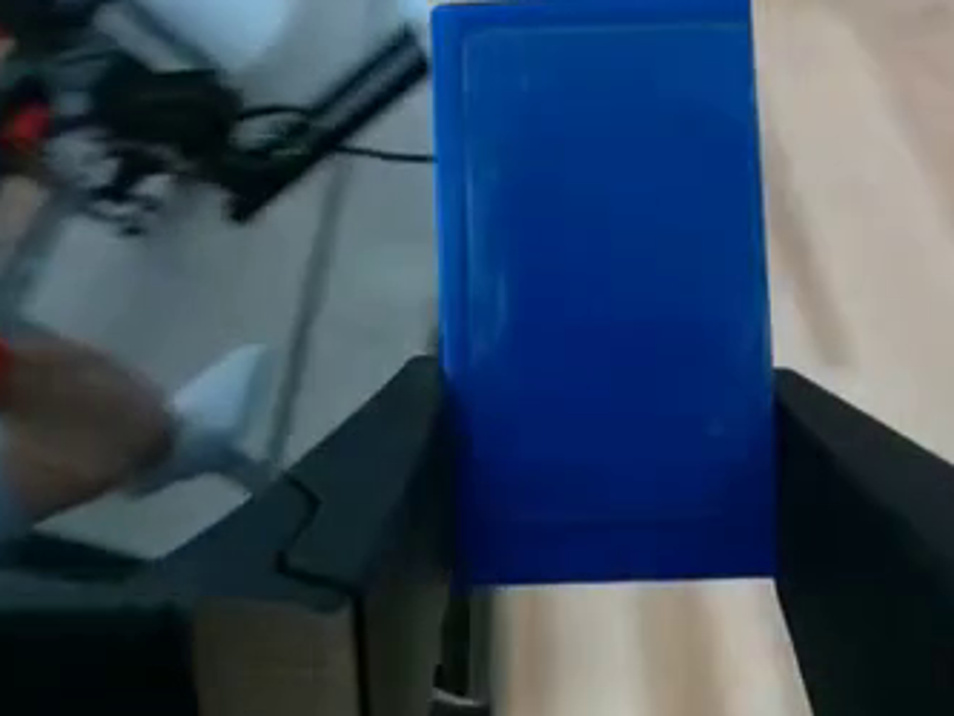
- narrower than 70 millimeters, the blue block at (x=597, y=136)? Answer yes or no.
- Yes
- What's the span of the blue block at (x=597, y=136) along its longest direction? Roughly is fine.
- Approximately 61 millimeters
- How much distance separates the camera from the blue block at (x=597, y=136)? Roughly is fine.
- Approximately 99 millimeters
